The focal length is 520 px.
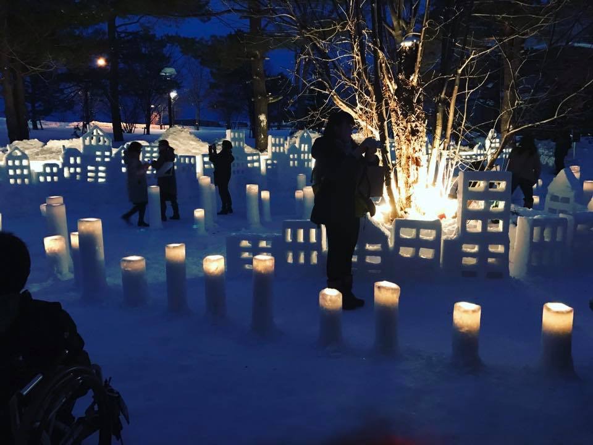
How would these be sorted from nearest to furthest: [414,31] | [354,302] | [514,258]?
[354,302]
[514,258]
[414,31]

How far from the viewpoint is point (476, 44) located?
10133 millimetres

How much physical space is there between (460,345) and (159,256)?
13.2 feet

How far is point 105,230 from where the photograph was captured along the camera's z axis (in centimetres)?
776

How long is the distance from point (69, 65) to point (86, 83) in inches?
544

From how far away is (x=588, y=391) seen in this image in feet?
9.78

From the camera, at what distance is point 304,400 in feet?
9.52

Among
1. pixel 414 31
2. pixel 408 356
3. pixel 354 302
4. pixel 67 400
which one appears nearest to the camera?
pixel 67 400

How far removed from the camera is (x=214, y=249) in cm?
661

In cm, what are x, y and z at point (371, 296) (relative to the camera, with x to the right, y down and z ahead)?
(68, 67, 467)

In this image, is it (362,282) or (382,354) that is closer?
(382,354)

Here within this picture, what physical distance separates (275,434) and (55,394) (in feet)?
3.89

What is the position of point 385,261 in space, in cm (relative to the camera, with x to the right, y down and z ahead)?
(86, 38, 503)

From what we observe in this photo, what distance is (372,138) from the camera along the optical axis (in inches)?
168

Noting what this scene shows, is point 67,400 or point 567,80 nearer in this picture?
point 67,400

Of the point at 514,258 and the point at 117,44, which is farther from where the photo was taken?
the point at 117,44

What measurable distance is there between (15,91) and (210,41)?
5826mm

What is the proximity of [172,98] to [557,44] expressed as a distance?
34.1 m

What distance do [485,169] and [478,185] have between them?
113 centimetres

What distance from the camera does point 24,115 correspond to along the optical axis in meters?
15.5

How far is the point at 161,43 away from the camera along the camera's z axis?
87.3 ft

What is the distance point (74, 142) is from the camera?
14852mm

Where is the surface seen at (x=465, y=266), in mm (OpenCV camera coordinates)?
(1645, 430, 5043)
